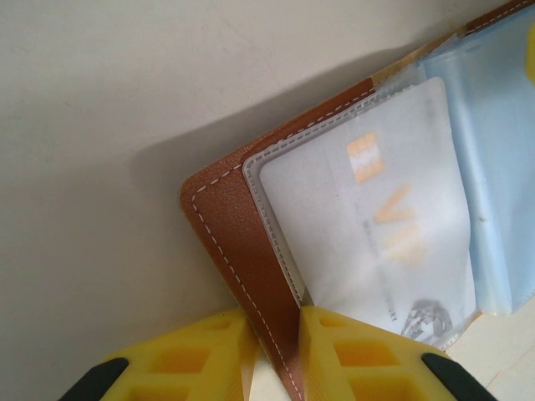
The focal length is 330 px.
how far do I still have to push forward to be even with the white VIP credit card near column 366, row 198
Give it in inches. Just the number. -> 0.5
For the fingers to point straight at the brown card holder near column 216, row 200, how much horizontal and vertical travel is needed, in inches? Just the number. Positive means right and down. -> (-0.5, -1.6)
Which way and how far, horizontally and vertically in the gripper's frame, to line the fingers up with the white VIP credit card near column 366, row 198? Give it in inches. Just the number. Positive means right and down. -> (1.0, -1.3)
